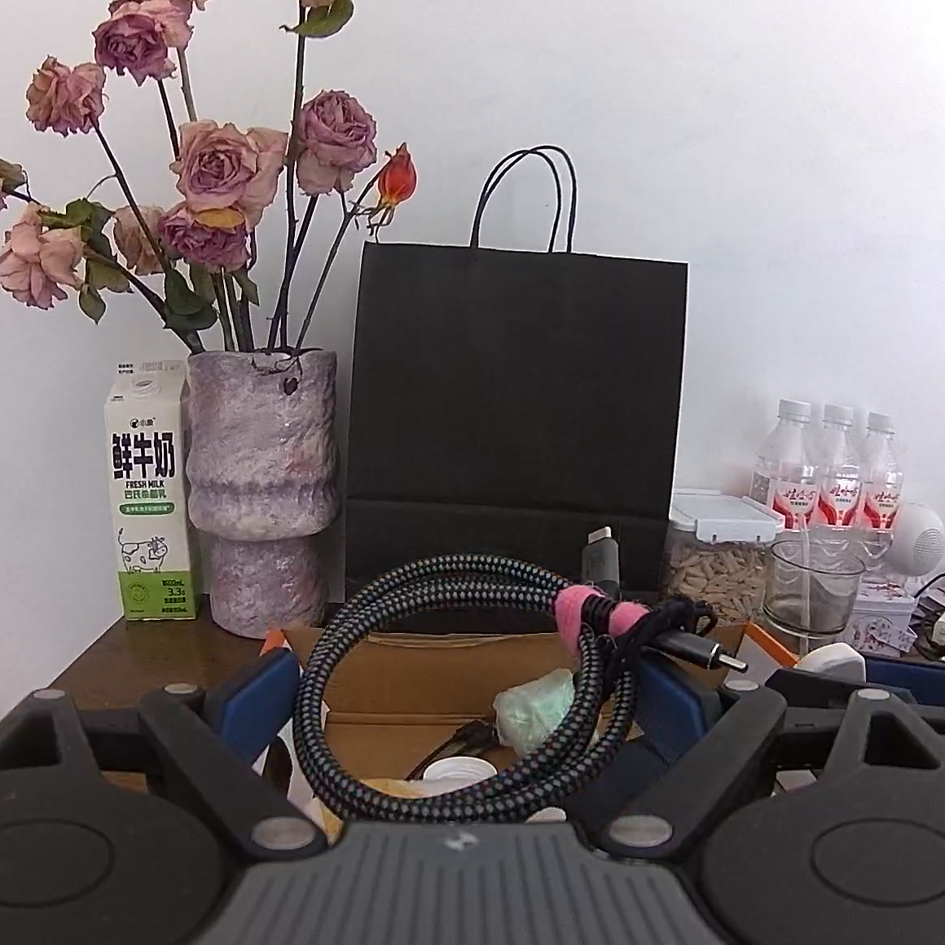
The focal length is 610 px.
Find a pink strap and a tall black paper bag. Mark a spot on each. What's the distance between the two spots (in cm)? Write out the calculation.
Pink strap: at (569, 617), depth ≈ 14.9 cm
Tall black paper bag: at (518, 415), depth ≈ 45.8 cm
Gap in the image plane ≈ 9.7 cm
Depth gap = 45.8 − 14.9 = 30.9 cm
Total distance = √(gap in the image plane² + depth gap²) = √(9.7² + 30.9²) = 32.4 cm
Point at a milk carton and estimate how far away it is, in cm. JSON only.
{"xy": [147, 489], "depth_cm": 47.9}
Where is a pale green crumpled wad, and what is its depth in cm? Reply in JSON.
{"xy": [538, 706], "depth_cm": 33.5}
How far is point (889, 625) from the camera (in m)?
0.467
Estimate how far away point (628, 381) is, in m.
0.443
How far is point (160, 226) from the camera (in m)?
0.324
